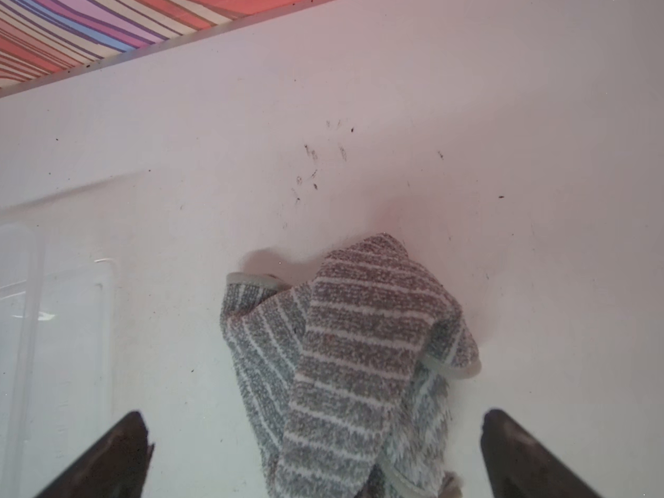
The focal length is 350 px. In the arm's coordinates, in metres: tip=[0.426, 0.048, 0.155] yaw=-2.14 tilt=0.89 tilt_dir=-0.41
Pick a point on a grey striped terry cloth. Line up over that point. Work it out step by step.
Grey striped terry cloth: at (348, 348)
Spot straight below the gripper: (345, 418)
Offset right in the picture ~ 0.002 m
Offset up in the picture ~ 0.029 m
Picture right, in the arm's axes = (cos(yaw), sin(yaw)) = (cos(-2.14), sin(-2.14)) = (-0.539, -0.842)
Picture up, in the arm's axes = (-sin(yaw), cos(yaw)) = (0.842, -0.539)
Move = offset right * picture right + offset up * picture up = 0.002 * (-0.539, -0.842) + 0.029 * (0.842, -0.539) = (0.023, -0.017) m
New position = tip + move = (0.426, 0.048) + (0.023, -0.017) = (0.449, 0.031) m
Distance to move = sqrt(0.023**2 + (-0.017)**2) = 0.029 m
Lined up already (within 0.02 m)? 0.029 >= 0.02, so no
